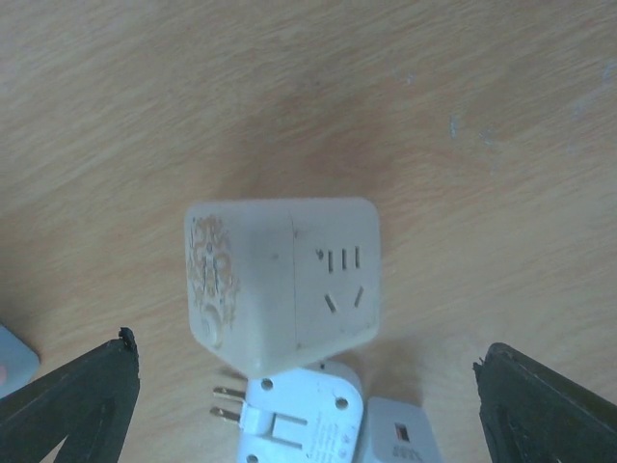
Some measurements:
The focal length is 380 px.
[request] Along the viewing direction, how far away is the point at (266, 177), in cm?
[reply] The point at (266, 177) sits about 18.8cm away.
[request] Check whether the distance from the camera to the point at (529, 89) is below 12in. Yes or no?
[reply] Yes.
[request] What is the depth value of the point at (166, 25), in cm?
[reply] That's 18.9cm.
